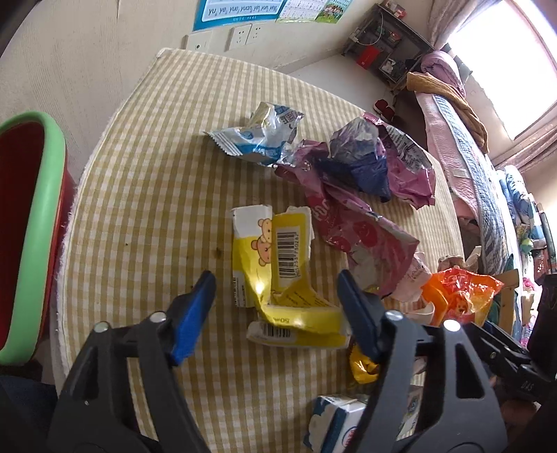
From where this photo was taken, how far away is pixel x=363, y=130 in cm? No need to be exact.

13 centimetres

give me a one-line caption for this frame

A black gripper reaches over a table scattered with crumpled wrappers.

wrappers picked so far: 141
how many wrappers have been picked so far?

141 wrappers

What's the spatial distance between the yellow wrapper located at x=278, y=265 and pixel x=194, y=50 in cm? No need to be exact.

56 centimetres

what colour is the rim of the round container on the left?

light green

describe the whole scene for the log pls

A table with a checked tan surface has crumpled wrappers and packets strewn over its middle and right side. Black gripper fingers come in from the bottom, near a yellow and white packet with a barcode. There's a round container with a green rim at the left, and fabric and a bright area at the upper right.

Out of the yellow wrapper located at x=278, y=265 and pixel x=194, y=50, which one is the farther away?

pixel x=194, y=50

